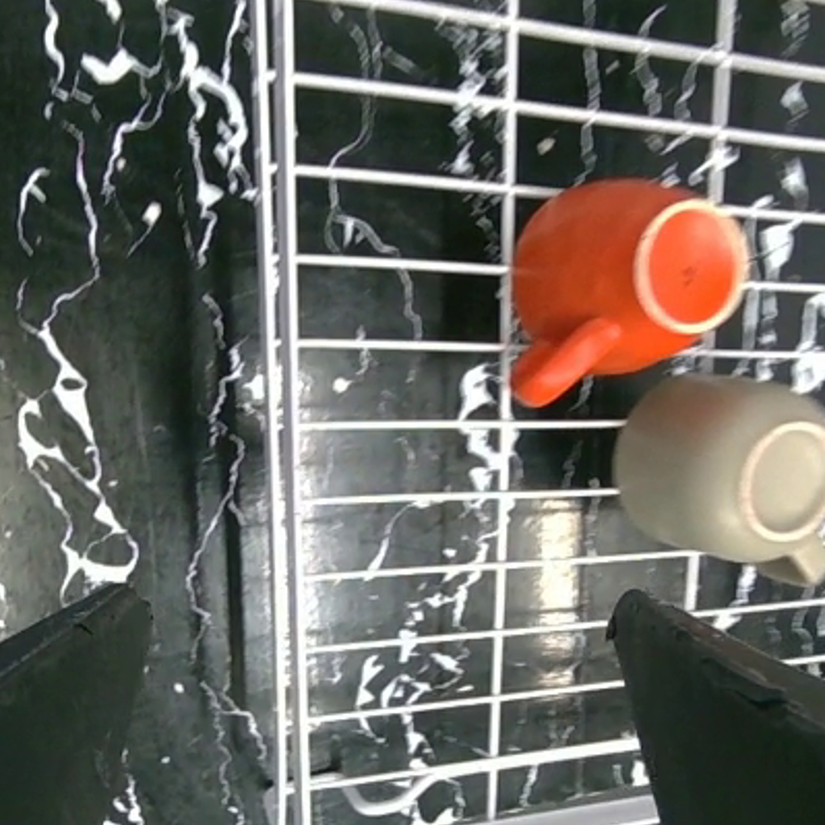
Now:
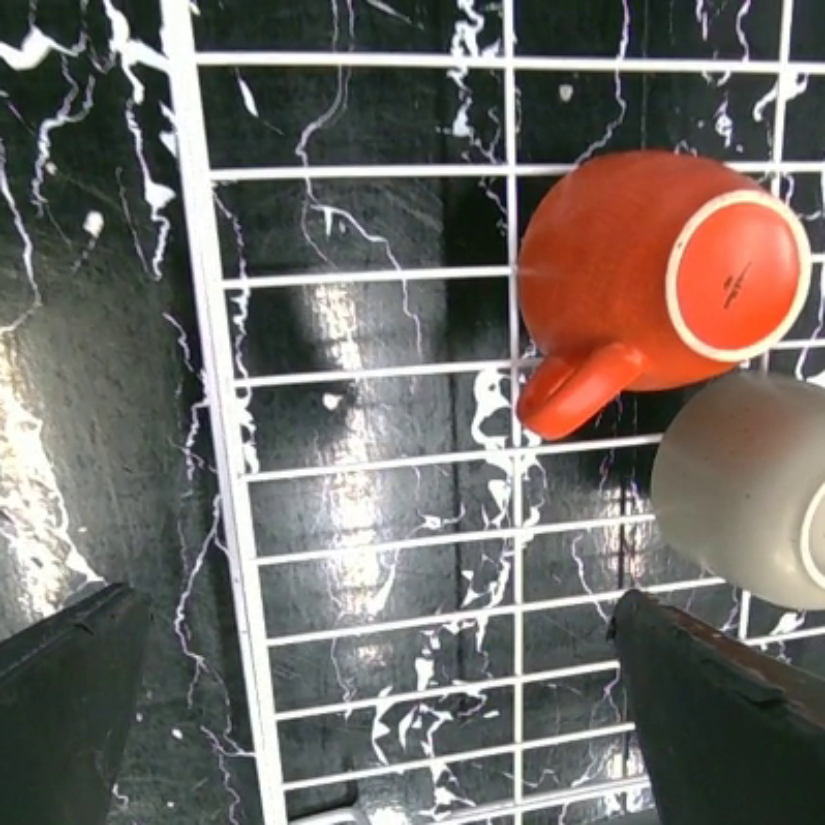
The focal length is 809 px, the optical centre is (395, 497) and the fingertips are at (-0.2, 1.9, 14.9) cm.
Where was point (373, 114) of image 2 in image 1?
[390, 147]
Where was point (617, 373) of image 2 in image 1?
[598, 342]
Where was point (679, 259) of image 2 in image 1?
[649, 248]
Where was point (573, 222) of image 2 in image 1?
[559, 229]
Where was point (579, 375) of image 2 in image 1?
[565, 347]
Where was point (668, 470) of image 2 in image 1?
[630, 450]
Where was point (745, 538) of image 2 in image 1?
[696, 500]
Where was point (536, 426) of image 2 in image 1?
[526, 393]
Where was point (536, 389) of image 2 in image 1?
[527, 363]
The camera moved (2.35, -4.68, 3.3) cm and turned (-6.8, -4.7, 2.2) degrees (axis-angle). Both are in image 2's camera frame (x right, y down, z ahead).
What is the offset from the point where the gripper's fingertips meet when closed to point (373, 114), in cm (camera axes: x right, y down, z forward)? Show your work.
In image 1: (390, 147)
Lens distortion: small
Without the rotation = (390, 147) rotated by (6.8, 4.7, -2.2) degrees = (442, 24)
Parallax in y = 24 - 114 = -90 px
Pixels from centre = 24 - 497 = -473 px
Depth = (focal length * move down - pixels from centre * move ahead) / parallax = (809 * (-4.68) - (-473) * 3.3) / (-90) = (-3786.12 - (-1560.9)) / (-90) = -2225.22 / (-90) = 24.7 cm
Right of the camera = (x - centre x) * depth / focal length = (373 - 395) * 24.7 / 809 = -0.7 cm
Down from the camera = (y - centre y) * depth / focal length = (114 - 497) * 24.7 / 809 = -11.7 cm
From the fingertips = (right, down, depth) - fingertips = (-0.7, -11.7, 24.7) - (-0.2, 1.9, 14.9) = (-0.5, -13.6, 9.8) cm
Between the fingers? no
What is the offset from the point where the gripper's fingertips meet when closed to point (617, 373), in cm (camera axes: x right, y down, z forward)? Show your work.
In image 1: (598, 342)
Lens distortion: small
Without the rotation = (598, 342) rotated by (6.8, 4.7, -2.2) degrees = (670, 225)
Parallax in y = 225 - 373 = -148 px
Pixels from centre = 225 - 497 = -272 px
Depth = (focal length * move down - pixels from centre * move ahead) / parallax = (809 * (-4.68) - (-272) * 3.3) / (-148) = (-3786.12 - (-897.6)) / (-148) = -2888.52 / (-148) = 19.5 cm
Right of the camera = (x - centre x) * depth / focal length = (617 - 395) * 19.5 / 809 = 5.4 cm
Down from the camera = (y - centre y) * depth / focal length = (373 - 497) * 19.5 / 809 = -3.0 cm
From the fingertips = (right, down, depth) - fingertips = (5.4, -3.0, 19.5) - (-0.2, 1.9, 14.9) = (5.6, -4.9, 4.6) cm
Between the fingers? no
